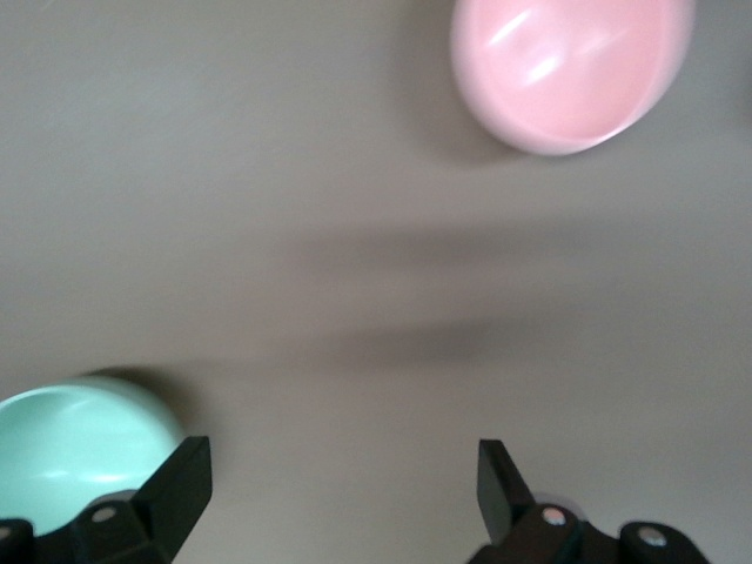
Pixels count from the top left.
The left/right displacement of the green bowl at <71, 442> relative to the tool tip is 8.7 inches to the left.
The camera is separated from the green bowl at <71, 442> by 13.4 inches.
